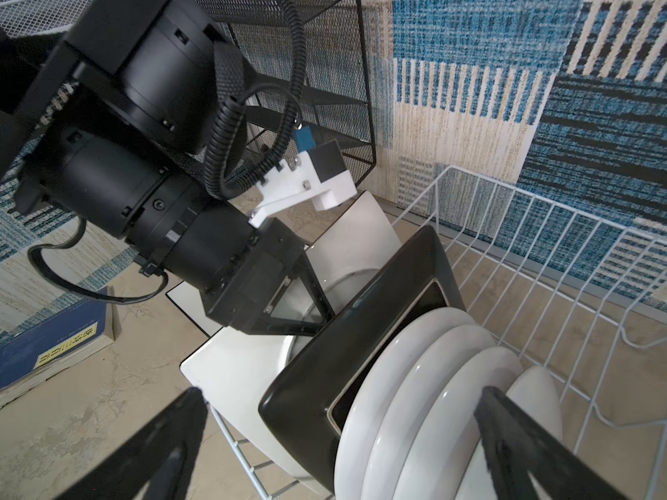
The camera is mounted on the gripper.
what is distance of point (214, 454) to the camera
35.6 cm
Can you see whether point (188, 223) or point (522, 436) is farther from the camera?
point (188, 223)
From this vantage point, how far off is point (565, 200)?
38.5 cm
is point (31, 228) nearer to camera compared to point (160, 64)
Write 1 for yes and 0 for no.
0
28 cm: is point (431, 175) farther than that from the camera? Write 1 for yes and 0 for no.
1
